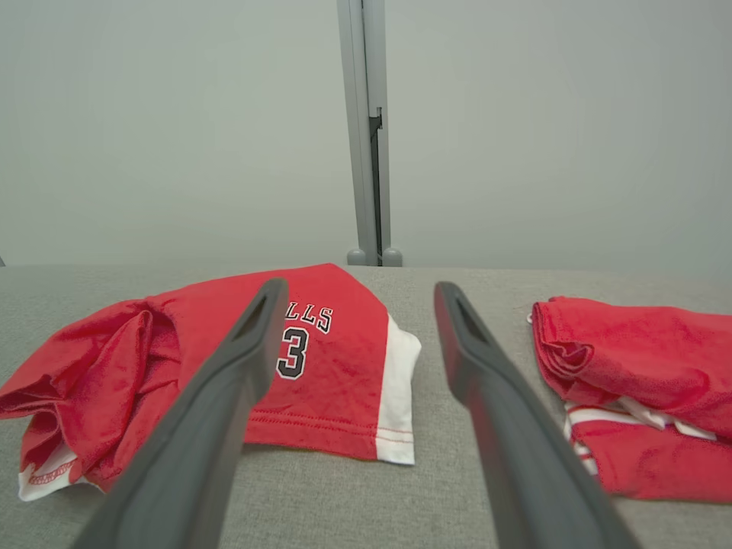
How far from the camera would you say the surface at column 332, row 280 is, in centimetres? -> Looks like 27.7 centimetres.
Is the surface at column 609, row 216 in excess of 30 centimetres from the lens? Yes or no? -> yes
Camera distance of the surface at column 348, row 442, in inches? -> Maybe 8.6 inches.
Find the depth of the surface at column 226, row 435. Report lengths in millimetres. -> It's roughly 67 millimetres from the lens.
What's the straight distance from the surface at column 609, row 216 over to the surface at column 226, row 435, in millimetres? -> Approximately 714 millimetres.
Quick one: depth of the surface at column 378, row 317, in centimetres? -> I'd say 24.4 centimetres.
